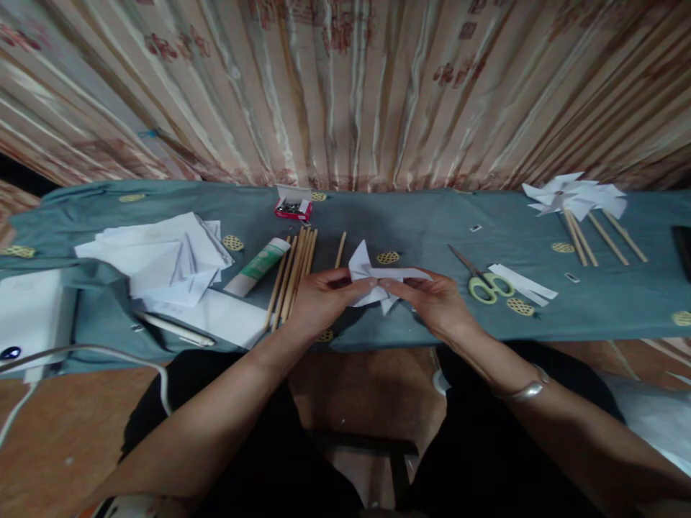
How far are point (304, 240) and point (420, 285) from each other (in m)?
0.20

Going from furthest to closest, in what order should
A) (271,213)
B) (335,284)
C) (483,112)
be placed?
(483,112), (271,213), (335,284)

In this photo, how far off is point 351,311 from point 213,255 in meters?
0.22

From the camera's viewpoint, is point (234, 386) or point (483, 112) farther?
point (483, 112)

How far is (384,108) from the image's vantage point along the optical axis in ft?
1.80

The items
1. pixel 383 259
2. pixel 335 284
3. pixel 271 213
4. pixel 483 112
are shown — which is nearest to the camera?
pixel 335 284

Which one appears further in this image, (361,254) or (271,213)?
(271,213)

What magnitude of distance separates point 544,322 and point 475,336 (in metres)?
0.19

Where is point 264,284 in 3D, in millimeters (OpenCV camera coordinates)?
(-116, 50, 333)

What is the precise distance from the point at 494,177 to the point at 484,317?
27.26 inches

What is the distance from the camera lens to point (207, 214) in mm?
396

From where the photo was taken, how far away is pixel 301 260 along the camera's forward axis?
0.35 metres

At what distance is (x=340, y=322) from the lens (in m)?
0.30

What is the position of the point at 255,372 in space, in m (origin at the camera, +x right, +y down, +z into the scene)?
(-0.080, 0.135, 0.202)

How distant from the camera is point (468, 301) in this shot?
33.4 cm

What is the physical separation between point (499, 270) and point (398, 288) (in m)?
0.22

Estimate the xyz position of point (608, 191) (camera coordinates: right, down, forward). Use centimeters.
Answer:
(50.0, -17.0, 43.6)

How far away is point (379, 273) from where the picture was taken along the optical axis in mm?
256

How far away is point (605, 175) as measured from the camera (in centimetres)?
87.0

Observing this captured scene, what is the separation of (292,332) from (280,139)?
2.357 ft

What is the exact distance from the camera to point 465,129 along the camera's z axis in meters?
0.65

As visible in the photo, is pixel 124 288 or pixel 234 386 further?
pixel 124 288

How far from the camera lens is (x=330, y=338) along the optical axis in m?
0.29
